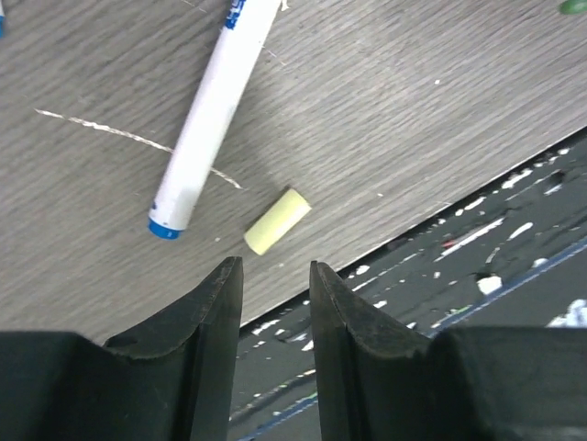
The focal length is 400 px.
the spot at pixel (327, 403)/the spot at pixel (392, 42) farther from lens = spot at pixel (392, 42)
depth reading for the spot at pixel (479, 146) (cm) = 18.4
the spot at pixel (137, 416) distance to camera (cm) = 5.0
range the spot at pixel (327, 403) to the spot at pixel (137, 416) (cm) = 5.3
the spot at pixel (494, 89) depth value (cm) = 17.5
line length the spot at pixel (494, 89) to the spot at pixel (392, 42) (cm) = 5.3
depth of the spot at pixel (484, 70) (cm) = 17.0
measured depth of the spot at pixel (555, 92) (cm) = 18.2
